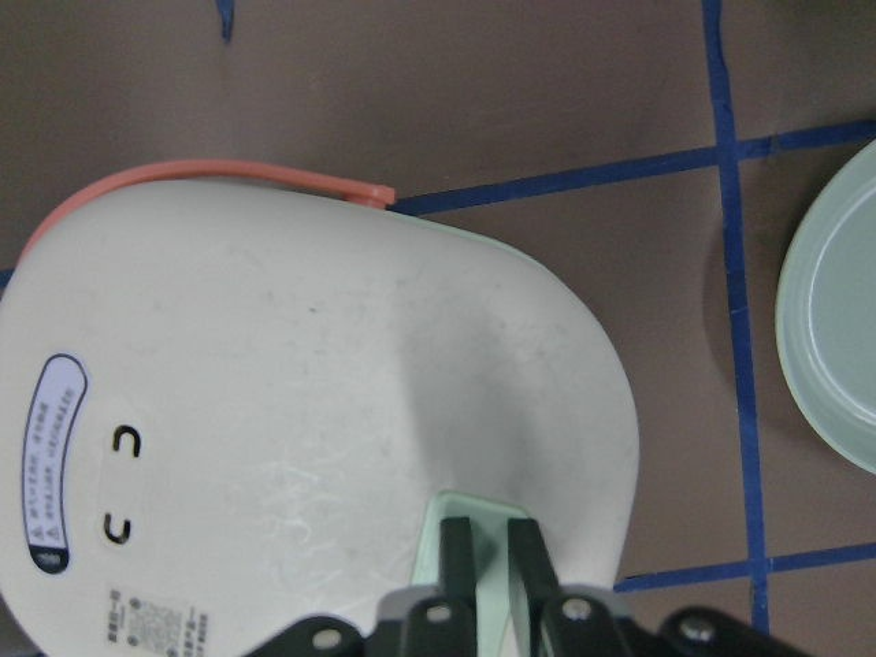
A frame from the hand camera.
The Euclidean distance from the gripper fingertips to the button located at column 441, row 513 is 0.7 in.
